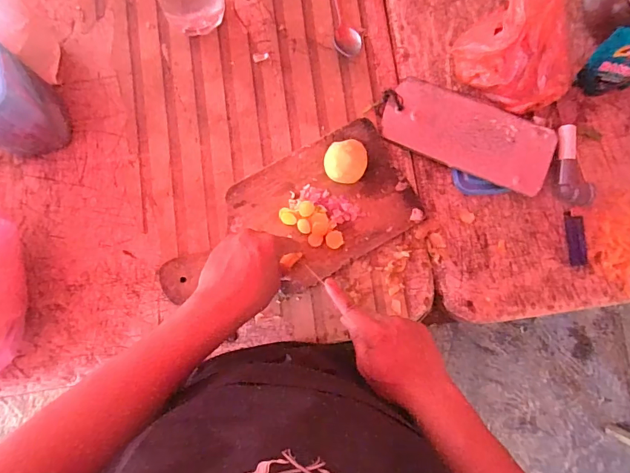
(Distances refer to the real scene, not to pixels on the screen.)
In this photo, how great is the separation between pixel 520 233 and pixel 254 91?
417 mm

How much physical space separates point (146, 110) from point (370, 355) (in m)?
0.437

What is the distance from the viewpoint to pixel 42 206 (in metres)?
0.552

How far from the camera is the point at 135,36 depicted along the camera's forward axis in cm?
58.7

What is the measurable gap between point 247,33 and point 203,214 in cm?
26.6

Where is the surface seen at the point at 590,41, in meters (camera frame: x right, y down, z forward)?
(0.400, -0.283, 0.594)

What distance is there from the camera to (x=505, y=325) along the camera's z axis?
1336 millimetres

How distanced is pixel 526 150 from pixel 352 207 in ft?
0.822

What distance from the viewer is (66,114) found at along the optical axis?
0.567 metres

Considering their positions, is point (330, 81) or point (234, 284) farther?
point (330, 81)

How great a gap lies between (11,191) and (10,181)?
0.046 feet

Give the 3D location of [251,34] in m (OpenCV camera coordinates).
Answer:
(-0.090, -0.287, 0.591)

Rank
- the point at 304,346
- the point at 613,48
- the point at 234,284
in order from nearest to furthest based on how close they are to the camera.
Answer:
the point at 234,284 < the point at 304,346 < the point at 613,48

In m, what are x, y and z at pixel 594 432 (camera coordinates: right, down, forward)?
(0.896, 0.625, 1.321)

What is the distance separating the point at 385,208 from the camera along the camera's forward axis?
0.553 meters

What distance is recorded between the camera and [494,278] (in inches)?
21.97

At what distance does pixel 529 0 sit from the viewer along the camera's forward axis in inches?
18.71

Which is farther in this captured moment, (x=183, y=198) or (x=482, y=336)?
(x=482, y=336)

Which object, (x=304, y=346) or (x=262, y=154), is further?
(x=262, y=154)

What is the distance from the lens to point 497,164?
558 mm

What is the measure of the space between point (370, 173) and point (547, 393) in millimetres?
1183

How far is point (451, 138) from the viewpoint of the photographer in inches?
22.57

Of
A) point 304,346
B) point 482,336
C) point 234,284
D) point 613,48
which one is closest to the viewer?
point 234,284
